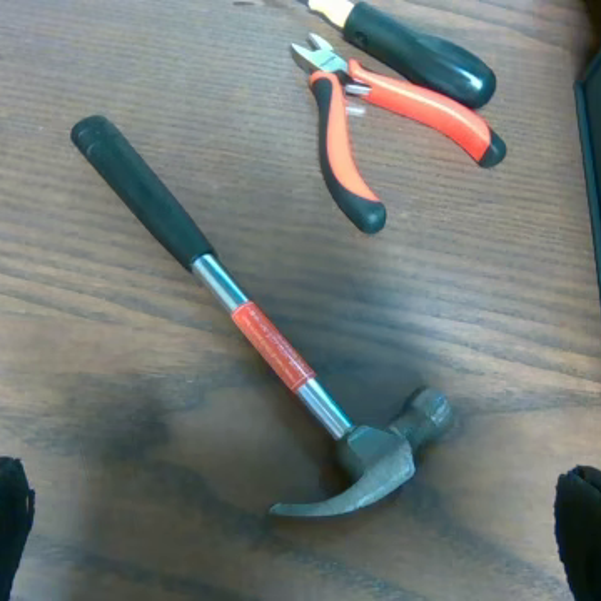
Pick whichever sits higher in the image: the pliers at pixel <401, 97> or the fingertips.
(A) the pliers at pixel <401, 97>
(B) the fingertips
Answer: (A)
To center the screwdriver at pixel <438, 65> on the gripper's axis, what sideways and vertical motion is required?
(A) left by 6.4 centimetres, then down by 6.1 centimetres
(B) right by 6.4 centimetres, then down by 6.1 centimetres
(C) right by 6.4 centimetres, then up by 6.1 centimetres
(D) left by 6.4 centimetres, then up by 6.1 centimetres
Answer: (C)
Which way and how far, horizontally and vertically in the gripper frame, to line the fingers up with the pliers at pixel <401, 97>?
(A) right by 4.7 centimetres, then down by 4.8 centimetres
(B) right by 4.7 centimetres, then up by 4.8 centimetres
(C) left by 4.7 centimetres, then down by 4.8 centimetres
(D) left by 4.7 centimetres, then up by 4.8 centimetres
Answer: (B)
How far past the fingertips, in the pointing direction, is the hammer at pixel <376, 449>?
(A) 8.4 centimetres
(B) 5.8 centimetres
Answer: (B)
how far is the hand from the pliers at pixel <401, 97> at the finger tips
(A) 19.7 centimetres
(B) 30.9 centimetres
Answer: (A)
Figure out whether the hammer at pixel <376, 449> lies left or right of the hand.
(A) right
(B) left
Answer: (A)
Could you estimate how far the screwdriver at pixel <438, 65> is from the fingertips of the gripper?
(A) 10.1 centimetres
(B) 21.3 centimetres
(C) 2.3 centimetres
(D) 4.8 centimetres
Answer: (B)
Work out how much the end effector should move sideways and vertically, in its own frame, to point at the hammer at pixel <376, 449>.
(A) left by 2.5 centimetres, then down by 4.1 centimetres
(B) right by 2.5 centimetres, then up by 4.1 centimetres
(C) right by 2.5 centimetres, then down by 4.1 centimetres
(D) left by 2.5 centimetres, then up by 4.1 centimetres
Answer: (C)
